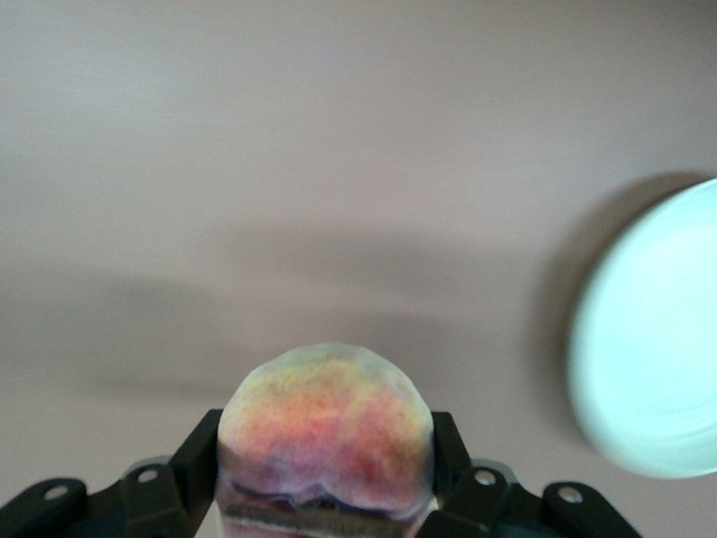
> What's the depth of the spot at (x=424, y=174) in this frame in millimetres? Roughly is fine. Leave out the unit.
273
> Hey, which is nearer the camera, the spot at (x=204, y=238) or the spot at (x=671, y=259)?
spot at (x=204, y=238)
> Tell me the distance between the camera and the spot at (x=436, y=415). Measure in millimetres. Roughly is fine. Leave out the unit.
146
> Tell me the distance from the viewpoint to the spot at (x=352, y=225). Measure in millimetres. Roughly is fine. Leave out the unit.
272
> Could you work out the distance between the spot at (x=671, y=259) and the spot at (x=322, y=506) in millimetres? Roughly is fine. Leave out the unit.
308
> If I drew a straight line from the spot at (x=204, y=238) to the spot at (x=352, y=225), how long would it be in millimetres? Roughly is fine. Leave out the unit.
90
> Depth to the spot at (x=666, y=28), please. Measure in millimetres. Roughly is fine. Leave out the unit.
280
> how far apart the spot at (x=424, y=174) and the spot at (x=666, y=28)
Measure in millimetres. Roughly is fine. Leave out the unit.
186
